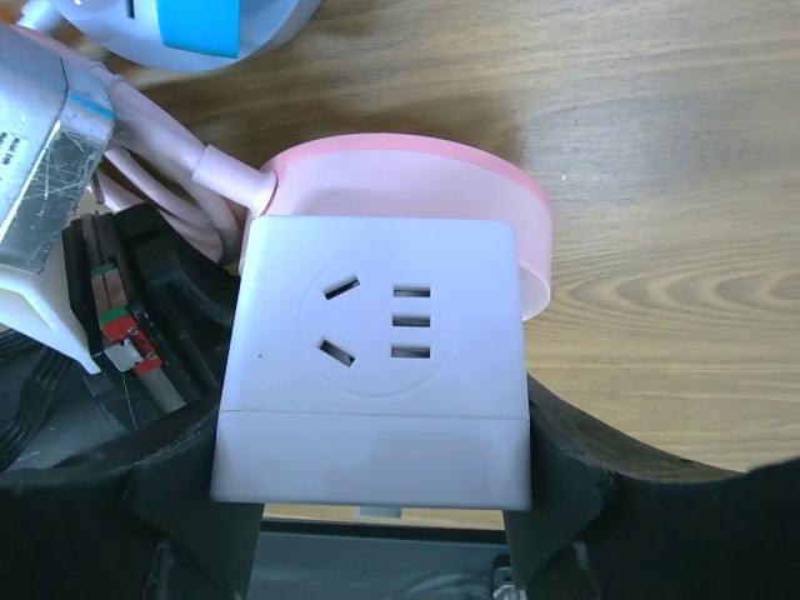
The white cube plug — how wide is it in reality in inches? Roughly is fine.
2in

